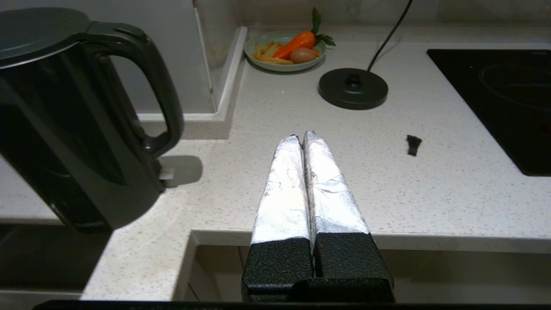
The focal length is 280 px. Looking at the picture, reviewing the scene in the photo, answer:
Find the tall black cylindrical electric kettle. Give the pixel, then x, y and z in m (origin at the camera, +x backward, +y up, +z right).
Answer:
[64,129], at (-0.264, 0.029, -0.197)

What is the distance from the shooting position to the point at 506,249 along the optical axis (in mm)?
366

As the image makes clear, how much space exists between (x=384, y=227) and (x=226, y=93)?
0.342 m

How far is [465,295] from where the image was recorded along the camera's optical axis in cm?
53.4

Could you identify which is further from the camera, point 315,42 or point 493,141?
point 315,42

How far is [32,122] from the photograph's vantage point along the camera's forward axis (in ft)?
0.808

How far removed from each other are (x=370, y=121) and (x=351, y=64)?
22.1 cm

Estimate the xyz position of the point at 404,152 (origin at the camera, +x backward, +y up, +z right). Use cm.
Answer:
(-45.7, 1.2, 21.5)

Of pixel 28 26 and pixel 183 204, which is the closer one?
pixel 28 26

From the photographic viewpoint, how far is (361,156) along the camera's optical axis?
0.452 m

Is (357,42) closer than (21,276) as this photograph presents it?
No

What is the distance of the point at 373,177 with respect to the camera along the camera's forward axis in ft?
1.380

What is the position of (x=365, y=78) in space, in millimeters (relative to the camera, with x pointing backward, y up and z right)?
(-588, 172, 195)

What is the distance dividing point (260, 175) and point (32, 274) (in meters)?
0.433

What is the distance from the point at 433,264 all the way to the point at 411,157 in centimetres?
18.3

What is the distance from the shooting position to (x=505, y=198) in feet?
1.281

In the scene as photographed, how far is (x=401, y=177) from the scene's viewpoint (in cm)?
42.0

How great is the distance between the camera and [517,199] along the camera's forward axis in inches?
15.31
